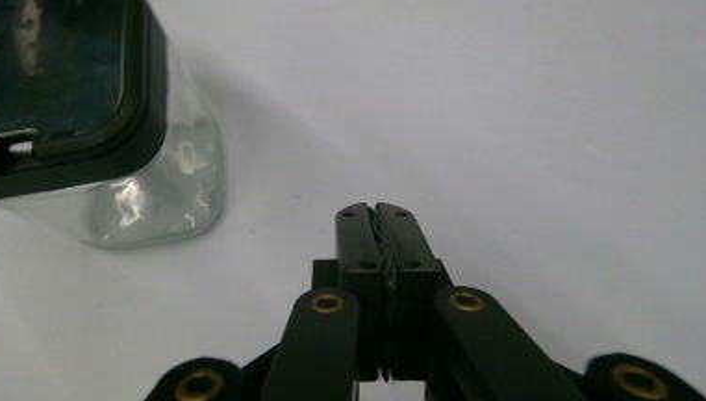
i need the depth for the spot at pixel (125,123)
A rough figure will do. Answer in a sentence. From where the picture was taken, the spot at pixel (125,123) is about 122 mm away.
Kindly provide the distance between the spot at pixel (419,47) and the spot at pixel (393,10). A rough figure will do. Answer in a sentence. The distance from the spot at pixel (419,47) to the spot at pixel (393,10) is 32 mm.
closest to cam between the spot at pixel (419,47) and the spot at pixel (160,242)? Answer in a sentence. Of the spot at pixel (419,47) and the spot at pixel (160,242), the one in front from the camera's view is the spot at pixel (160,242).
